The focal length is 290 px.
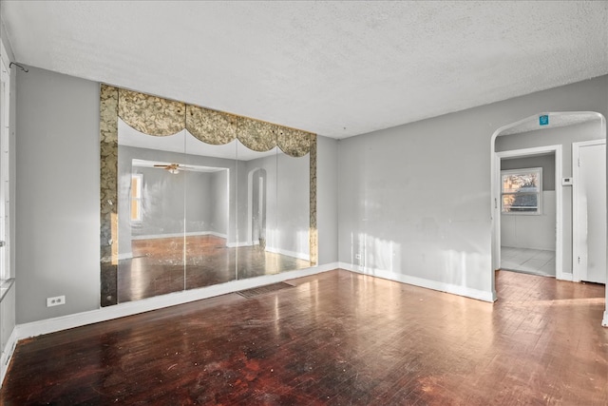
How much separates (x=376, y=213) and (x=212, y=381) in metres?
3.86

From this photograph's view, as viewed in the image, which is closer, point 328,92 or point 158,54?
point 158,54

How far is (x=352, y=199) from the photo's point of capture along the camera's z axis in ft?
18.6

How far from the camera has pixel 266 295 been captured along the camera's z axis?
4.18m

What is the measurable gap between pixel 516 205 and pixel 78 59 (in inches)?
373

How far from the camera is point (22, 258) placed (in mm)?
2783

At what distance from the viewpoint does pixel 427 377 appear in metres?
2.19

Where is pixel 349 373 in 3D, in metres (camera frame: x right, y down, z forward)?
(0.35, 1.31, 2.23)

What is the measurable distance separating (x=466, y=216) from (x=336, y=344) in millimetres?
2714

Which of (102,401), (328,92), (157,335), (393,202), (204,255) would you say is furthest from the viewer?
(393,202)

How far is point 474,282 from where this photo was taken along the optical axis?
4016mm

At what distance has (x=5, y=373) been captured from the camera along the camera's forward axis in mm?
2199

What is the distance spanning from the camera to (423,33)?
2.30 meters

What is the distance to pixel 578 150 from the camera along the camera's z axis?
4730 mm

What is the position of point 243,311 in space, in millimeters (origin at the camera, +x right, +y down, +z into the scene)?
(-735, 1320, 3525)

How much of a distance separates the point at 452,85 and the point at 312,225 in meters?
3.23

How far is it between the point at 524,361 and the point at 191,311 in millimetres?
3389

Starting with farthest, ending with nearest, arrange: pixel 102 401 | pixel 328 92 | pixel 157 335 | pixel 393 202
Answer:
1. pixel 393 202
2. pixel 328 92
3. pixel 157 335
4. pixel 102 401

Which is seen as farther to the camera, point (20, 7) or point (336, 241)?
point (336, 241)

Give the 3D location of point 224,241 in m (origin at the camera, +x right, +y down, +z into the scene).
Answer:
(-1.18, 0.57, 4.31)

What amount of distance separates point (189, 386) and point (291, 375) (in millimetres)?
735

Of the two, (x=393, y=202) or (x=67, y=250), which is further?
(x=393, y=202)

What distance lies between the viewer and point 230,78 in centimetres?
309
